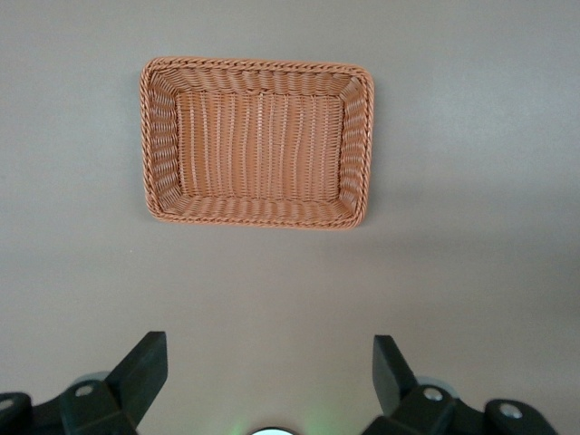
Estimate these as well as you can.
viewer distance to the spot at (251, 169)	0.595 meters
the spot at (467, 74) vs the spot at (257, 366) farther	the spot at (257, 366)
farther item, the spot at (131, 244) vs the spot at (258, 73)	the spot at (131, 244)
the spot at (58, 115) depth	0.582 meters
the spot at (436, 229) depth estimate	0.618 meters
